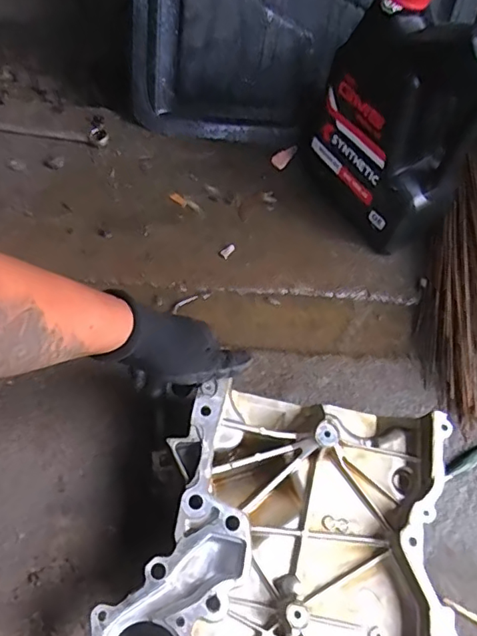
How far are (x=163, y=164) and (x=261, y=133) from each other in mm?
164

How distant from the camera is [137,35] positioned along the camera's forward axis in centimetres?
78.1

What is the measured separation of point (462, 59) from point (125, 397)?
520 millimetres

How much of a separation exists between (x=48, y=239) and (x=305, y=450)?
0.426m

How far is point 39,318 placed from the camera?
301 millimetres

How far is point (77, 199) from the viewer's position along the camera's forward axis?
0.749 metres

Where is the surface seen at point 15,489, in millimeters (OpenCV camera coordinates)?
(-230, 177, 521)

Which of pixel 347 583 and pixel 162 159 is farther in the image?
pixel 162 159

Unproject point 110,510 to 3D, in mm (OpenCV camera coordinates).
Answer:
(-130, 196, 519)

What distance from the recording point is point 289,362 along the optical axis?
2.131ft

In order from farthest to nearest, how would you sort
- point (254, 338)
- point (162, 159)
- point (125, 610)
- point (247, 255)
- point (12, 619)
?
point (162, 159) → point (247, 255) → point (254, 338) → point (12, 619) → point (125, 610)

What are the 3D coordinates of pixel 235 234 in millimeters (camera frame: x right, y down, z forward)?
(-5, -117, 751)

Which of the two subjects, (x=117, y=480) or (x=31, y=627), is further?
(x=117, y=480)

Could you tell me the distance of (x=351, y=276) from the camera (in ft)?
2.405

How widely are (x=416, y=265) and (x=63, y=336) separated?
56.4 cm

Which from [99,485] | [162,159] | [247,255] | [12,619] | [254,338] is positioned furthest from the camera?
[162,159]

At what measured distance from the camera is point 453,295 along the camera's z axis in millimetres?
707

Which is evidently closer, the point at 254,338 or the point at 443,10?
the point at 254,338

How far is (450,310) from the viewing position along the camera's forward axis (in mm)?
700

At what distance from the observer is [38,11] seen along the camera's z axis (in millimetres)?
1002

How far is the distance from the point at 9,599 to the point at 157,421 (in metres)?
0.215

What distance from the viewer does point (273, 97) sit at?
82.9 centimetres

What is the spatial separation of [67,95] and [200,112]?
27.3cm
